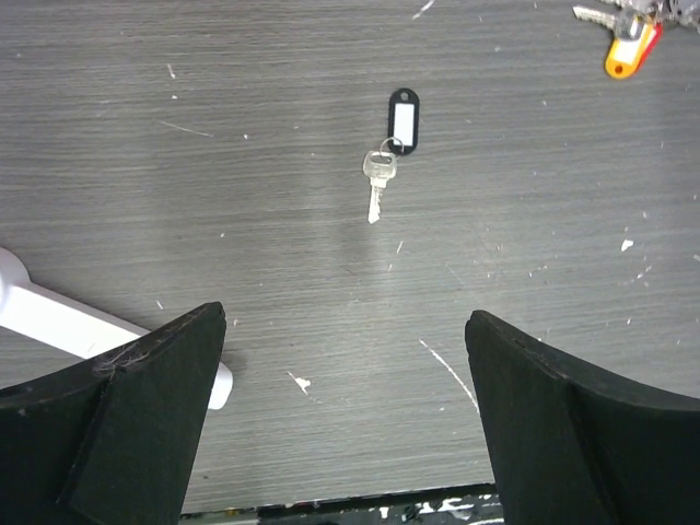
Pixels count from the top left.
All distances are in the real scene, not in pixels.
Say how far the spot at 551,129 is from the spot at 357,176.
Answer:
roughly 15.3cm
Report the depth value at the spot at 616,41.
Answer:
roughly 31.8cm
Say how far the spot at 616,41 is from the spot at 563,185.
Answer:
roughly 11.3cm
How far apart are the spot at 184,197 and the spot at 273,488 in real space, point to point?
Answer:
roughly 23.5cm
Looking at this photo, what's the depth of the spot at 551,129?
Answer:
roughly 32.4cm
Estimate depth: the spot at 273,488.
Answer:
roughly 33.7cm
